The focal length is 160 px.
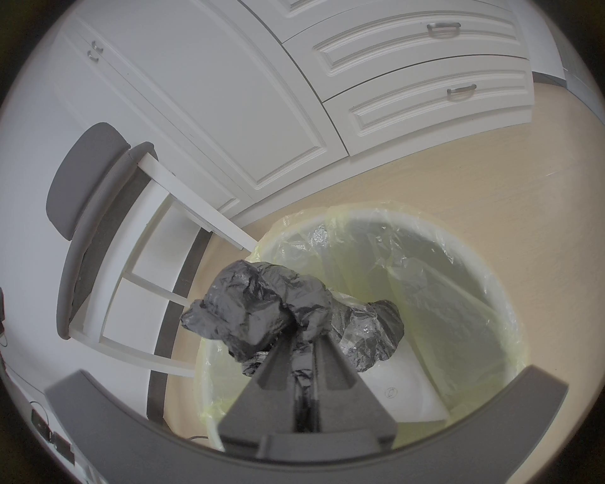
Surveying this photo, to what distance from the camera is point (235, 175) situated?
0.549 meters

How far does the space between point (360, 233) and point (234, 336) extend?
10.1 centimetres

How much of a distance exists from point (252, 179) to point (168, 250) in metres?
0.685

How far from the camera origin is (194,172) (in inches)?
20.93

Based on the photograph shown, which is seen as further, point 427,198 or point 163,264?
point 163,264

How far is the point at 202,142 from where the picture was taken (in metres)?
0.436

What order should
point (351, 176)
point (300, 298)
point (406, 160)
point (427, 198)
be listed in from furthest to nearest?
point (351, 176)
point (406, 160)
point (427, 198)
point (300, 298)

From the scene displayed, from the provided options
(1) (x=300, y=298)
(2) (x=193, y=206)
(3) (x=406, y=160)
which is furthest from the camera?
(3) (x=406, y=160)

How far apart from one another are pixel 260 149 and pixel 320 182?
23.7cm

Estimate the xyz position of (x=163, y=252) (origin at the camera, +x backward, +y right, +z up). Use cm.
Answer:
(-75.1, -78.7, -5.7)

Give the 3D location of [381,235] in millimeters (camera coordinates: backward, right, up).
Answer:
(-105, 55, 5)

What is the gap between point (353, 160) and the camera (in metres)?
0.483

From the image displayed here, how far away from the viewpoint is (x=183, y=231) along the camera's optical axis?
879 millimetres

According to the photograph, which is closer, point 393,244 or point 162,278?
point 393,244

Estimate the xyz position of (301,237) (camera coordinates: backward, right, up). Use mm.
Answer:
(-139, -1, 4)

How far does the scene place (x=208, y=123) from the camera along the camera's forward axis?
388mm

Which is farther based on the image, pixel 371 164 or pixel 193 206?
pixel 371 164

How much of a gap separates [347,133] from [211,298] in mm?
508

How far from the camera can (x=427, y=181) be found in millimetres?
354

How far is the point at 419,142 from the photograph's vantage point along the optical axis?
15.45 inches

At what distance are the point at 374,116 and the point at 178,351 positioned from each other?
120.6 centimetres

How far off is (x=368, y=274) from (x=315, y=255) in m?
0.048

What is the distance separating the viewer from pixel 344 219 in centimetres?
11.8
